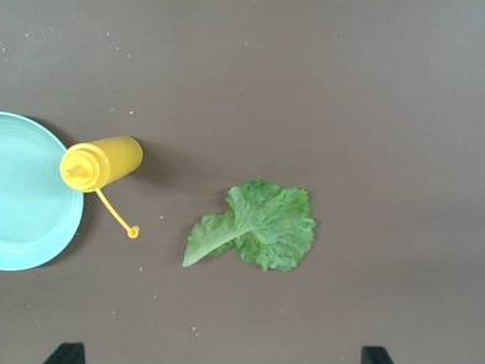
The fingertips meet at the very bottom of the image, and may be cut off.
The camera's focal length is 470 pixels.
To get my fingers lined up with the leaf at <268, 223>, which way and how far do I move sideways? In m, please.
right 0.026 m
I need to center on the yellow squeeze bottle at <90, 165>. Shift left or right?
left
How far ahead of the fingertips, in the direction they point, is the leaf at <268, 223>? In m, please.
0.418 m
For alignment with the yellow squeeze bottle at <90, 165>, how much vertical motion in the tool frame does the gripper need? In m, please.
up 0.047 m
